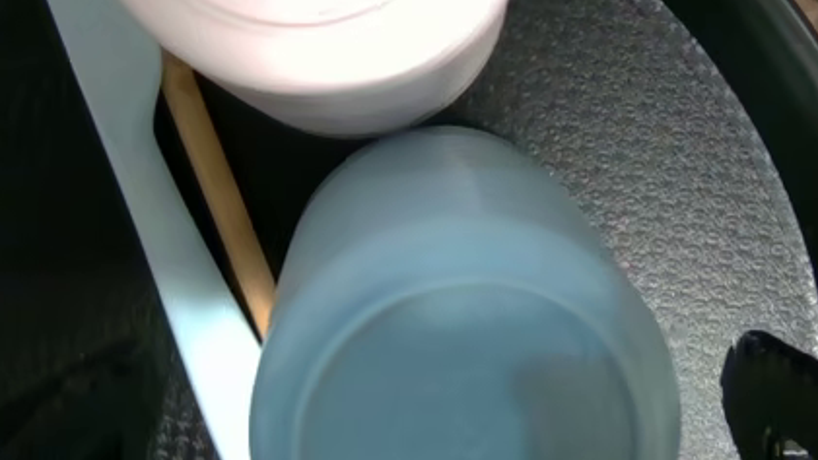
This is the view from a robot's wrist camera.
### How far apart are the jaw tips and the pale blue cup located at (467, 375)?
2 cm

